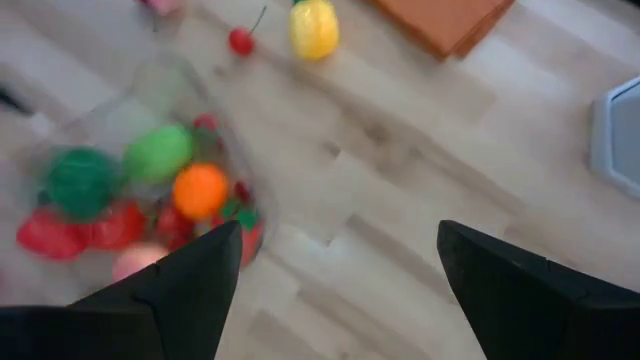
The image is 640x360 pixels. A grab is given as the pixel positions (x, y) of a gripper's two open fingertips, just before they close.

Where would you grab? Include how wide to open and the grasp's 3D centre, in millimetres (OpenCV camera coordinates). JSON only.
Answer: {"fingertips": [[225, 58], [260, 33]], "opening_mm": 45, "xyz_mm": [-81, -141, 341]}

